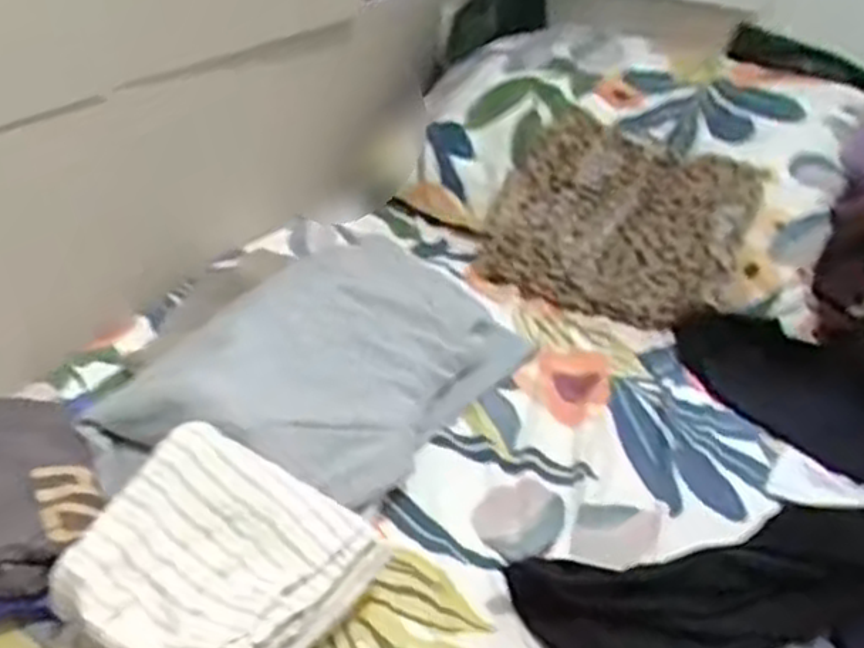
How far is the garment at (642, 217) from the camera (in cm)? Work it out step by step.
Opposite edges: (498, 190), (760, 272)
Actual size: about 32.7 cm
Size in the image = sqrt((760 - 498)^2 + (272 - 190)^2) = 275 px
Focal length: about 1020 px
Distance = focal length * actual size / size in the image = 1020 * 32.7 / 275 = 121.3 cm
